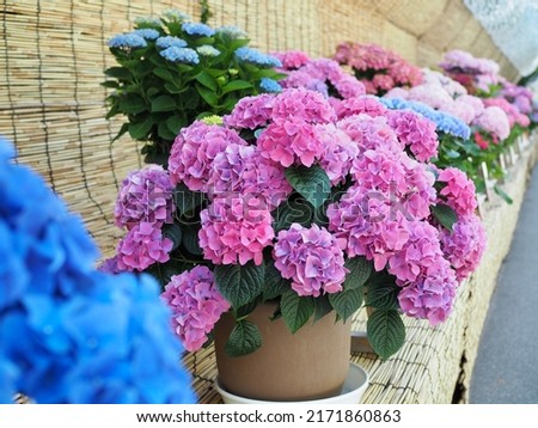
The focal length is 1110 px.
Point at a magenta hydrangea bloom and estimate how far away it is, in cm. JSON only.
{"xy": [194, 305], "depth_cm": 145.4}
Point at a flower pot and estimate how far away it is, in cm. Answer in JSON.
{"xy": [286, 359], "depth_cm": 153.0}
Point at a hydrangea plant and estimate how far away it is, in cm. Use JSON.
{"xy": [306, 218], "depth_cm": 146.4}
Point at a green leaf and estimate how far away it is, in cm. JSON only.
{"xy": [240, 282], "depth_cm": 142.6}
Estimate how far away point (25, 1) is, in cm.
207.3
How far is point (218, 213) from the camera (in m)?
1.414
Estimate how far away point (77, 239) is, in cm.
82.6
